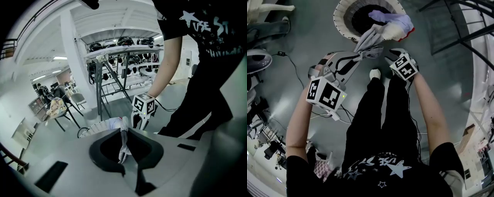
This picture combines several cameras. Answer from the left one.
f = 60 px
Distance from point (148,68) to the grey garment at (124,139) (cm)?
176.2 centimeters.

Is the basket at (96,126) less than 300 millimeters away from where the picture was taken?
No.

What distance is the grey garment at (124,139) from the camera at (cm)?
8.7 centimeters.

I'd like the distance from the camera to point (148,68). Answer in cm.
142.0 centimeters.

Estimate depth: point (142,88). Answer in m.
2.039 meters.

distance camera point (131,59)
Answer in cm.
113.6 centimeters.

